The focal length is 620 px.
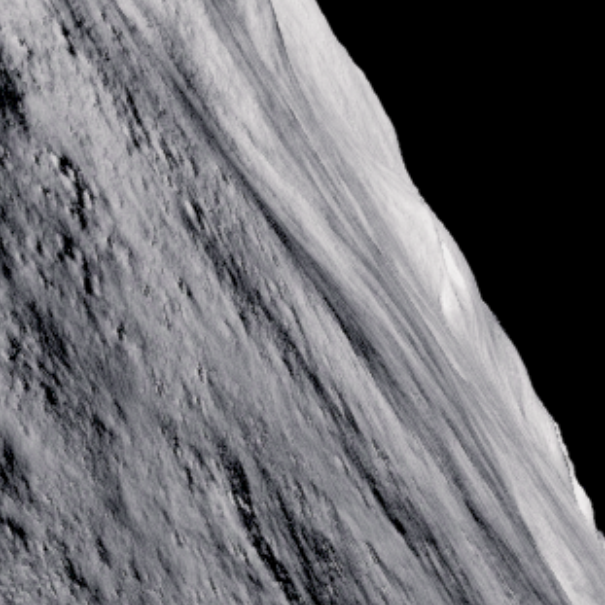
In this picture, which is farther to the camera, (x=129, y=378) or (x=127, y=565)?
(x=129, y=378)

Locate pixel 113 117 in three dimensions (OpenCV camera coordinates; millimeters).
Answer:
(-8295, -7888, 27094)

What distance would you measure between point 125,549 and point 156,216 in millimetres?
15960

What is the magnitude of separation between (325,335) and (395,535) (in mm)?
15746

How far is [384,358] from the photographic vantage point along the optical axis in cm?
6239

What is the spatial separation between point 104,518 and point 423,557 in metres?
23.2

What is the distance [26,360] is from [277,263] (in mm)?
28934

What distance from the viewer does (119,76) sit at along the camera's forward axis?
105 feet

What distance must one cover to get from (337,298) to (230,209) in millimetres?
26181

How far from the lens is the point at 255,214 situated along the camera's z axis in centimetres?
4371

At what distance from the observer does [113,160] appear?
24.0 meters

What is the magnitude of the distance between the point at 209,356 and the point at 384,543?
11698mm

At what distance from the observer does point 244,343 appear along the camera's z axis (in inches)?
1004

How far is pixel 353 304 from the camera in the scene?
74.0 m

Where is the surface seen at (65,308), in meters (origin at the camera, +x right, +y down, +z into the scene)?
(-5.85, 0.15, 14.63)

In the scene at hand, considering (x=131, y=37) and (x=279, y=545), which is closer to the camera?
(x=279, y=545)

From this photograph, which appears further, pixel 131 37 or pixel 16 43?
pixel 131 37

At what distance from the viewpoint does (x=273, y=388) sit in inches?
1006

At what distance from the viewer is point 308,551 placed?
61.2 ft

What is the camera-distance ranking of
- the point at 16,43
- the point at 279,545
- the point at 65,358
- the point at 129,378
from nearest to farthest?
the point at 65,358 < the point at 129,378 < the point at 279,545 < the point at 16,43

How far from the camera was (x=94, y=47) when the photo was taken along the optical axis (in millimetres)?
30770

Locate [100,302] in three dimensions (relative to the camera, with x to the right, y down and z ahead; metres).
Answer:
(-5.55, 0.01, 16.42)

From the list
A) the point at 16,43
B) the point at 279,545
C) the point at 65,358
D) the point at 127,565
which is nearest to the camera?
the point at 127,565
